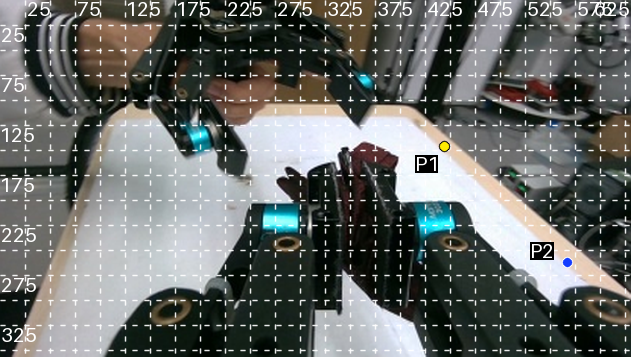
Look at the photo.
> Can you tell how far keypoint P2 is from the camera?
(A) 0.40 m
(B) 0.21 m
(A)
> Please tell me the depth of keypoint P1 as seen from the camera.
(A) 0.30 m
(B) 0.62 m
(B)
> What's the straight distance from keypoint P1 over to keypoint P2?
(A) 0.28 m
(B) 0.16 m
(A)
